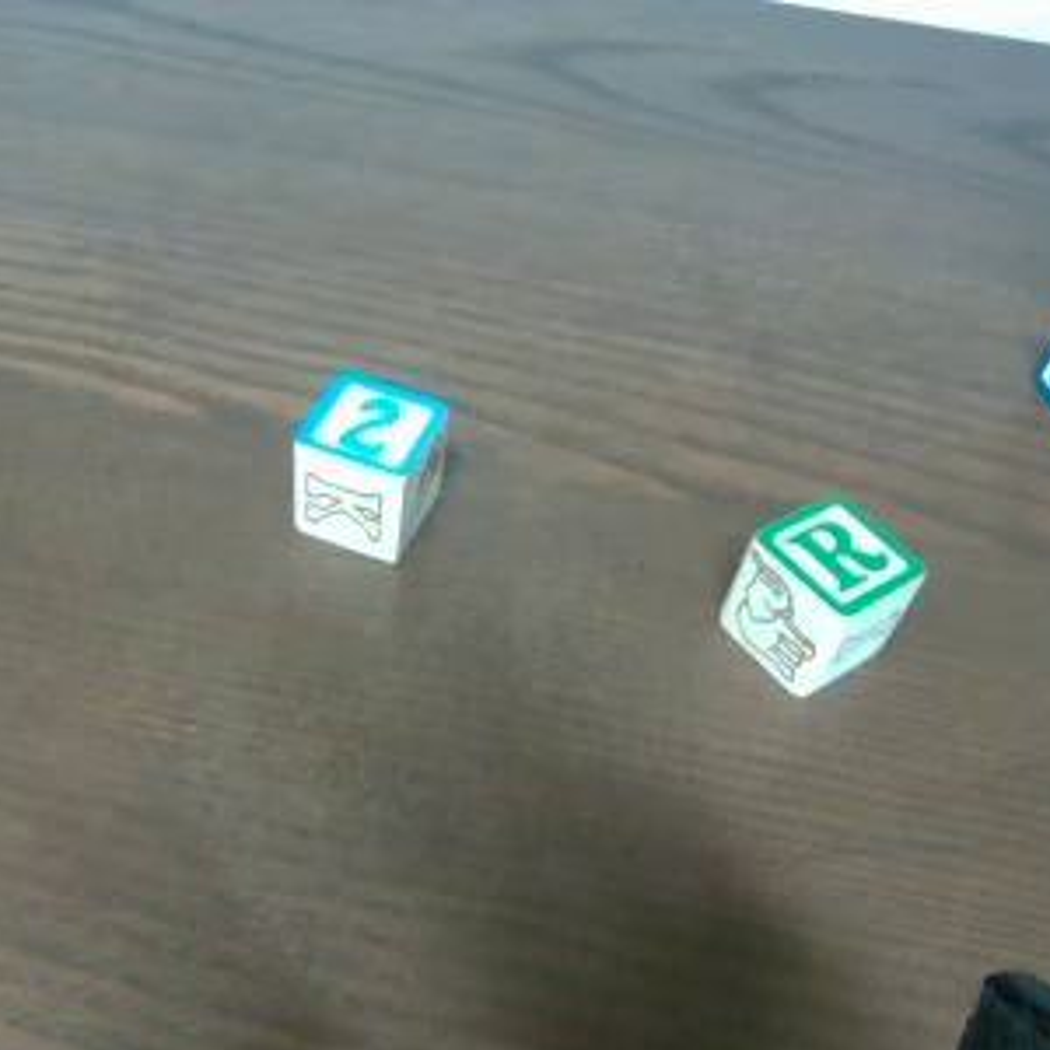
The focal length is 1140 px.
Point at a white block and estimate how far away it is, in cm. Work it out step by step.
Position in the image: (376, 432)
Edges: (341, 543), (393, 386)
Size in pixels = √((393 - 341)² + (543 - 386)²) = 165 px
True size ≈ 4.0 cm
Distance from the camera = focal length × true size / size in pixels = 1140 × 4.0 / 165 = 27.6 cm
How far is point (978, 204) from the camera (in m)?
0.420
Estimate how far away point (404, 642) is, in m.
0.268
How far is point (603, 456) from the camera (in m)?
0.315
